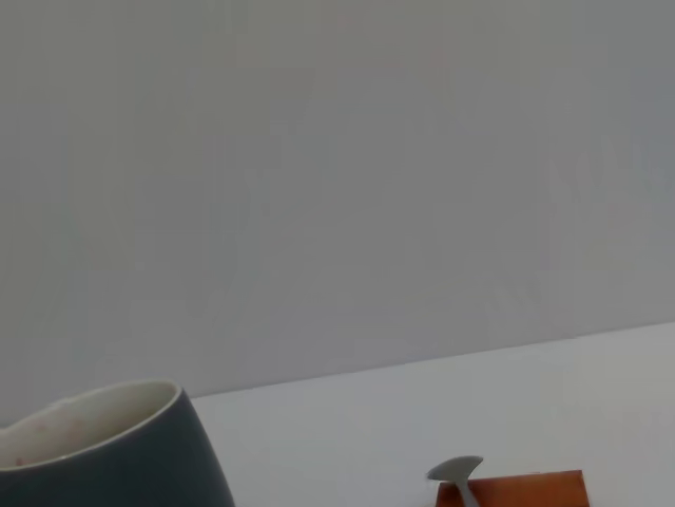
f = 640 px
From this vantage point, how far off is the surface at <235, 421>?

about 0.462 m

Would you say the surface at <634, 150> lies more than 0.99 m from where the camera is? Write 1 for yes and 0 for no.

0

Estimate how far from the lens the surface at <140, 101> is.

about 0.471 m

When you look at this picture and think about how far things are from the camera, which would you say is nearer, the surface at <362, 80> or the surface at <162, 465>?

the surface at <162, 465>

